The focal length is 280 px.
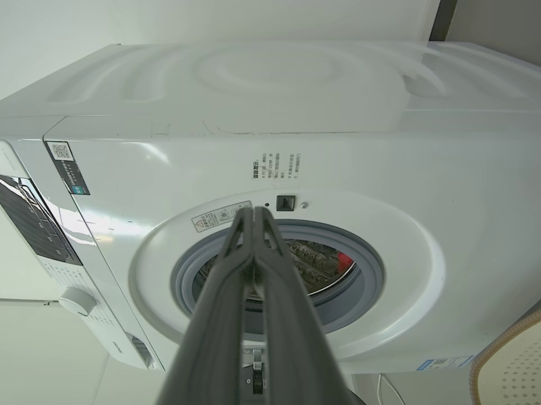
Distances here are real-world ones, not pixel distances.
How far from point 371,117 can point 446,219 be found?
0.520 feet

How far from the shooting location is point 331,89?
36.8 centimetres

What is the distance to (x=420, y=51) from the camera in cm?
59.0

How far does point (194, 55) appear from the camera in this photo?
530 millimetres

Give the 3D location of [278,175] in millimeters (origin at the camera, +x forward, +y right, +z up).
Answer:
(289, 8, 29)

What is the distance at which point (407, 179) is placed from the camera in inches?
11.92

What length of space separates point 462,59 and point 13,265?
178.0cm

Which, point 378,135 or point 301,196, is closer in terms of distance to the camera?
point 378,135

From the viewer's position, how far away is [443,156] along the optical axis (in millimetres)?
288

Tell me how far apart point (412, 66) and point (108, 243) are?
551 mm

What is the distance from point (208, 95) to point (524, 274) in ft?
1.74

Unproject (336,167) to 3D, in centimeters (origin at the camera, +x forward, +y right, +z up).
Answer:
(28.8, 6.6, 3.6)

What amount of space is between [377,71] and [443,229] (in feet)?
0.86

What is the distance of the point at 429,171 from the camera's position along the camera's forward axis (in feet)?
0.98

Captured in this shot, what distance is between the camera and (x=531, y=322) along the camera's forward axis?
0.38 m

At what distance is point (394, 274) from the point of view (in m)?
0.45

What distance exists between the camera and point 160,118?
28.7 cm

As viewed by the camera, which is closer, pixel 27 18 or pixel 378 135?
pixel 378 135

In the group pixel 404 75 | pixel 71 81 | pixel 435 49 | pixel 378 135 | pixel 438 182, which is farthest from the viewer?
pixel 435 49

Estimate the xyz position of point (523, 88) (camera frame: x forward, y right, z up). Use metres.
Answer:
(0.397, 0.354, 0.160)

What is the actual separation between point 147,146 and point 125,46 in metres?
0.52

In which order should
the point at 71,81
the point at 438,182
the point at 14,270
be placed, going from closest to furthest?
the point at 438,182 < the point at 71,81 < the point at 14,270

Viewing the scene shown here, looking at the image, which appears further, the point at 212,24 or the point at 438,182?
the point at 212,24
